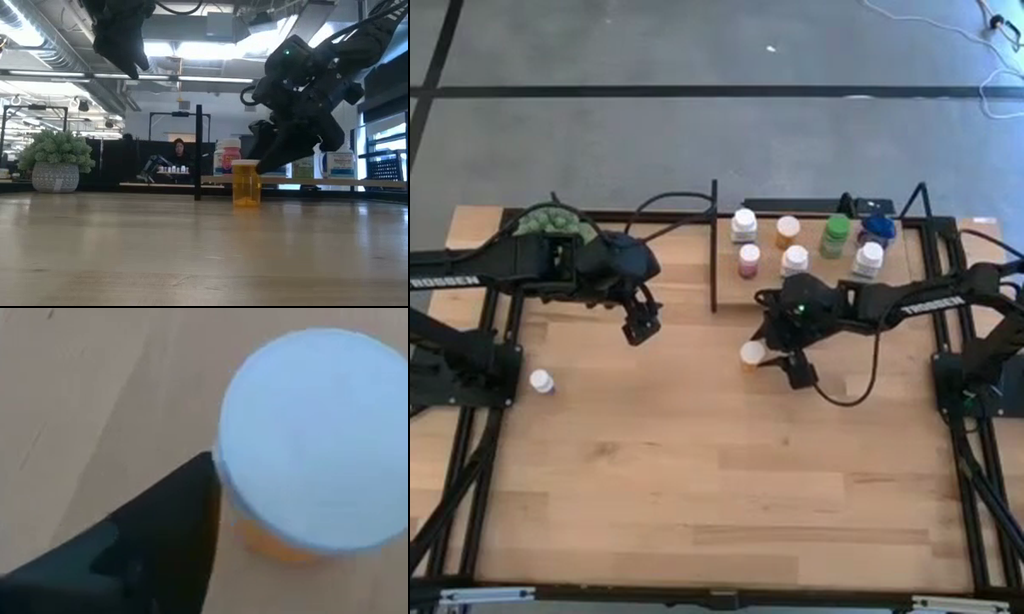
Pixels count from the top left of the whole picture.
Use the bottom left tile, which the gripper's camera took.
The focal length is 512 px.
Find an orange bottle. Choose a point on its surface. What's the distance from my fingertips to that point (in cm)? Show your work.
Where the fingertips would meet: at (327, 489), depth ≈ 10.9 cm
Orange bottle: at (319, 474), depth ≈ 9.2 cm
Ahead = object depth - fingertip depth = 9.2 - 10.9 = -1.7 cm
Right of the fingertips ≈ -0.3 cm
Down from the fingertips ≈ -0.5 cm
Straight-line distance = √(ahead² + right² + down²) = √((-1.7)² + (-0.3)² + (-0.5)²) = 1.8 cm
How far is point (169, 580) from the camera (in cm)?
7.7
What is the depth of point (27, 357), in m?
0.17
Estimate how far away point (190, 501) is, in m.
0.09
